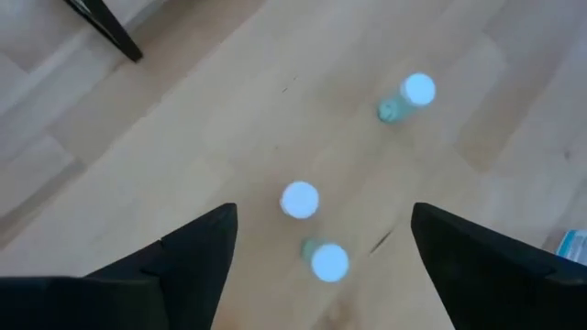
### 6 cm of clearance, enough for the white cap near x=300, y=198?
Yes.

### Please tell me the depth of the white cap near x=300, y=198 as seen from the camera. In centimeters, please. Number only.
21.3

